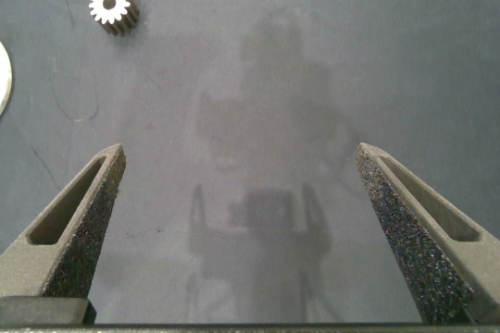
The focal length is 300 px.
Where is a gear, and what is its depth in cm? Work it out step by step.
Pixel: (114, 22)
Edges: (93, 17), (138, 17)
Apparent span = 138 - 93 = 45 px
Actual span ~ 4.3 cm
Distance from the camera = focal length * actual span / apparent span = 300 * 4.3 / 45 = 28.7 cm
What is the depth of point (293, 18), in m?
0.289
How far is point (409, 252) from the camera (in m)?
0.090
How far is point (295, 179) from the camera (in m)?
0.279
